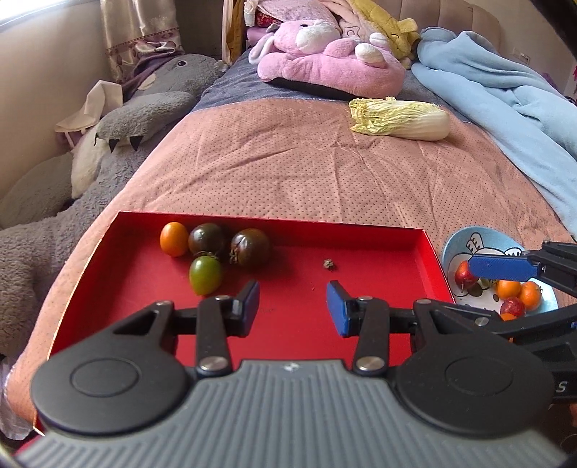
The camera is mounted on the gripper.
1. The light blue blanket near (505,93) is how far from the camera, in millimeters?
570 mm or so.
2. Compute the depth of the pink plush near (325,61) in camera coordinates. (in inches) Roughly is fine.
Somewhere near 21 in.
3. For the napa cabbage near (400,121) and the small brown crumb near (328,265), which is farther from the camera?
The napa cabbage is deeper.
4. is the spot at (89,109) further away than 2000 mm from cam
no
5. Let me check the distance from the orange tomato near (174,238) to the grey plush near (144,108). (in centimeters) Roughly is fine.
Somewhere around 66 cm.
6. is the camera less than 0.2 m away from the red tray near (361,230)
no
